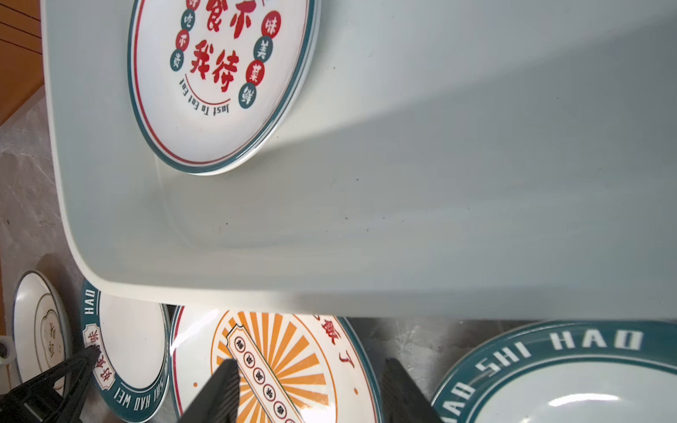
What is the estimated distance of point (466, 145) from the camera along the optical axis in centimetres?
16.7

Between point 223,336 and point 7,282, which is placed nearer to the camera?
point 223,336

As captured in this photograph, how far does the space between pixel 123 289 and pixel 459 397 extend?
0.198 meters

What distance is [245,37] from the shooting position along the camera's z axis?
0.212 metres

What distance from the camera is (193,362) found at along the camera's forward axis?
252mm

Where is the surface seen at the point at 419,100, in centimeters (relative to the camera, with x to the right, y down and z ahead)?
(4.7, -6.2, 17.6)

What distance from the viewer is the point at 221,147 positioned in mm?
215

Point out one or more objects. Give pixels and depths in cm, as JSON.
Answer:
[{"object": "orange sunburst plate", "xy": [286, 382], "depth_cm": 22.0}]

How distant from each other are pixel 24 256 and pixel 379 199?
0.642m

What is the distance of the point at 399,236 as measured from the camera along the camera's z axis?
18.3 centimetres

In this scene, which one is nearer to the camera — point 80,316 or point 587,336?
point 587,336

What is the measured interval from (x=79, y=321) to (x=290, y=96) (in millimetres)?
439

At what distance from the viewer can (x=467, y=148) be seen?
0.166 m

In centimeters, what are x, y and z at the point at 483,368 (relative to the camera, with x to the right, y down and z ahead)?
(7.2, 7.5, 15.7)

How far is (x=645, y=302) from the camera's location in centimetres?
7.3

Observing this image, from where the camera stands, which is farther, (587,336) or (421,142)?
(421,142)

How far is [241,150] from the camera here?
196mm

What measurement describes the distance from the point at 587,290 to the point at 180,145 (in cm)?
25.6
